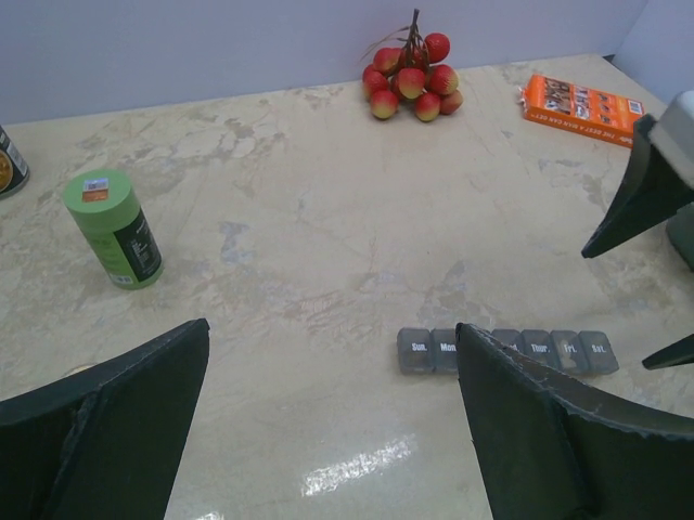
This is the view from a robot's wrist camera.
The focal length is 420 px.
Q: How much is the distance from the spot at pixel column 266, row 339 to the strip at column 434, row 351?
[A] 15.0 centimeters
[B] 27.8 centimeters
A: [A] 15.0 centimeters
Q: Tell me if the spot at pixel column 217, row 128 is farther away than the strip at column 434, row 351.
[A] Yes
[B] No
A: [A] Yes
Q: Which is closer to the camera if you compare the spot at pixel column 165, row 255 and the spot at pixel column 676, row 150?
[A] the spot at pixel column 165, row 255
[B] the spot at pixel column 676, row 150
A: [B] the spot at pixel column 676, row 150
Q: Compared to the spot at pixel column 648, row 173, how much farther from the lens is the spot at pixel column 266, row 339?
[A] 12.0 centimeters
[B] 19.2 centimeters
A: [A] 12.0 centimeters
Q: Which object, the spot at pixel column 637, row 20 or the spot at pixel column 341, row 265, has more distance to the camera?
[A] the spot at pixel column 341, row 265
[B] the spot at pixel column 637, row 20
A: [B] the spot at pixel column 637, row 20
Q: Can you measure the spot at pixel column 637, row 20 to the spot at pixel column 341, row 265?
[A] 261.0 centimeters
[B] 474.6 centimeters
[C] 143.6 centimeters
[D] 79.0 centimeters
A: [D] 79.0 centimeters
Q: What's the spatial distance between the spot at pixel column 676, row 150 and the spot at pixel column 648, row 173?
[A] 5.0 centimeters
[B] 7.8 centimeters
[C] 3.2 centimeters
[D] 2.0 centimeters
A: [B] 7.8 centimeters
